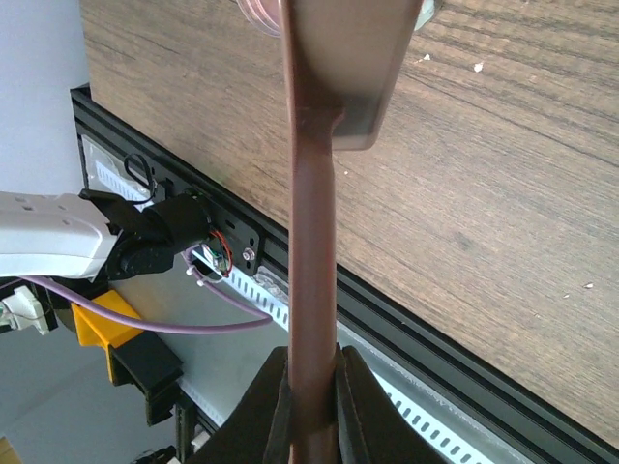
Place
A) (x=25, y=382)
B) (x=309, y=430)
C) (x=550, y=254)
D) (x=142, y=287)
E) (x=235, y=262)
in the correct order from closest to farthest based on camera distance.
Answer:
(x=309, y=430)
(x=550, y=254)
(x=235, y=262)
(x=142, y=287)
(x=25, y=382)

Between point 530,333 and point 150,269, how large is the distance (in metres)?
0.35

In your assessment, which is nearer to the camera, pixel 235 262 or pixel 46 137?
pixel 235 262

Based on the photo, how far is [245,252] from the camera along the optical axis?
0.43m

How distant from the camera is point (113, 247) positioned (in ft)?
1.12

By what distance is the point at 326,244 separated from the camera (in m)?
0.08

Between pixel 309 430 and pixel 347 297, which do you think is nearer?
pixel 309 430

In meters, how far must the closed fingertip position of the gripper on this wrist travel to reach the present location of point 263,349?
0.44

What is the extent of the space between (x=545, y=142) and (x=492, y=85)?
0.154 ft

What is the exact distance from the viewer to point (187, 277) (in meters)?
0.56

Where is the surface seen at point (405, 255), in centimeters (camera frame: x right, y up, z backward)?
(8.3, -2.0, -31.8)

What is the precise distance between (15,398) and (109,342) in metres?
2.76

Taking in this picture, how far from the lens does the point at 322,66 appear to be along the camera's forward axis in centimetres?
7.6

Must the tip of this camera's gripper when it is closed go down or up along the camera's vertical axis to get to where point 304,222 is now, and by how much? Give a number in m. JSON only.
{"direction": "up", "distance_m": 0.036}

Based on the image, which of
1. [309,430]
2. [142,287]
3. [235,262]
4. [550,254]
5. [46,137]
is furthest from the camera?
[142,287]

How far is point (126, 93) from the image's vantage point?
18.69 inches

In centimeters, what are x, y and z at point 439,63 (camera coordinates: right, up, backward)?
(8.6, 11.0, -24.4)

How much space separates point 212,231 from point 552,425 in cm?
37.6

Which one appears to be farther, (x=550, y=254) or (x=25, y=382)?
(x=25, y=382)

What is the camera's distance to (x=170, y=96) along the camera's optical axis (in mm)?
424

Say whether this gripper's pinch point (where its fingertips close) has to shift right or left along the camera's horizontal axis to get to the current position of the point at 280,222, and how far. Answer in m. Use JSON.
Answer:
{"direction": "left", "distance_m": 0.030}

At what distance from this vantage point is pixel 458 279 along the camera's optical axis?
29.6 cm

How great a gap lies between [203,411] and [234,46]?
0.67m

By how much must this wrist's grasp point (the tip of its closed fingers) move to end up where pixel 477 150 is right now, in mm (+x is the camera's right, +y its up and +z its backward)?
(112, 89, -156)

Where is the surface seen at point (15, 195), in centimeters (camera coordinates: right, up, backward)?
(-22.5, 2.8, -28.8)

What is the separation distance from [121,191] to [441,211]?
49.6 cm

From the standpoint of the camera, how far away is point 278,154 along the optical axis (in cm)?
36.0
